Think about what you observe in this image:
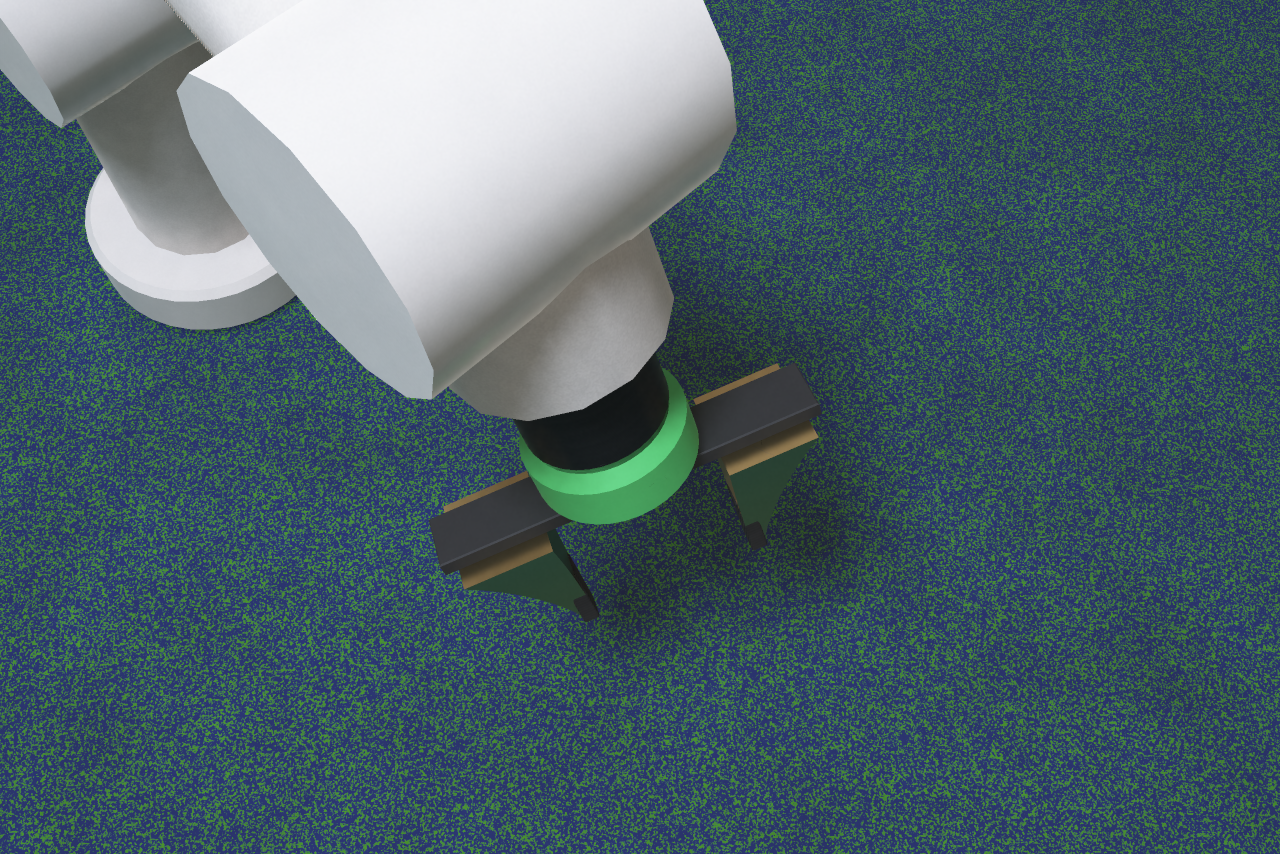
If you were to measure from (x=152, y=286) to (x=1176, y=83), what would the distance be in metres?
0.589

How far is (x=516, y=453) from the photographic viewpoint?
2.072 feet

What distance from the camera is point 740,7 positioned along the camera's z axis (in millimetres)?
769

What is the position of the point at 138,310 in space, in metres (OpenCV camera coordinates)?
(-0.260, -0.060, 0.656)

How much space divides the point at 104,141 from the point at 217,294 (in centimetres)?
9.5

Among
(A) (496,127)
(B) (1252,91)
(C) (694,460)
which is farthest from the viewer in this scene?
(B) (1252,91)

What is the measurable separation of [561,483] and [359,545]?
0.252m

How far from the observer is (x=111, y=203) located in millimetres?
650

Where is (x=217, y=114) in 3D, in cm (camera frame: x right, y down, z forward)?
(-9.3, -6.9, 27.9)

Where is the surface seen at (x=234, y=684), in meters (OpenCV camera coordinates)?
(-0.184, 0.117, 0.576)

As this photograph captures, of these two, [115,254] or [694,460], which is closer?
[694,460]

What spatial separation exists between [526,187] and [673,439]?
127 millimetres

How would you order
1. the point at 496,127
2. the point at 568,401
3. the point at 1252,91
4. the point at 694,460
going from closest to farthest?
1. the point at 496,127
2. the point at 568,401
3. the point at 694,460
4. the point at 1252,91

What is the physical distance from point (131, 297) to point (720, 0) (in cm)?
38.5

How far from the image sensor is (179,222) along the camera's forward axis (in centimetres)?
61.3

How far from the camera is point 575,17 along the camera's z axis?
278mm

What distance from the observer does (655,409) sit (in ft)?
1.236

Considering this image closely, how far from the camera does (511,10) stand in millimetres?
274

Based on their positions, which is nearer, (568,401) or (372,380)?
(568,401)

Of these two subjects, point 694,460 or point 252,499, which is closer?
point 694,460

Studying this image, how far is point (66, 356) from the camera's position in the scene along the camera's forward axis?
649mm

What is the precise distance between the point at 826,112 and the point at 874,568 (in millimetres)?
280

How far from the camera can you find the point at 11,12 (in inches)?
18.14
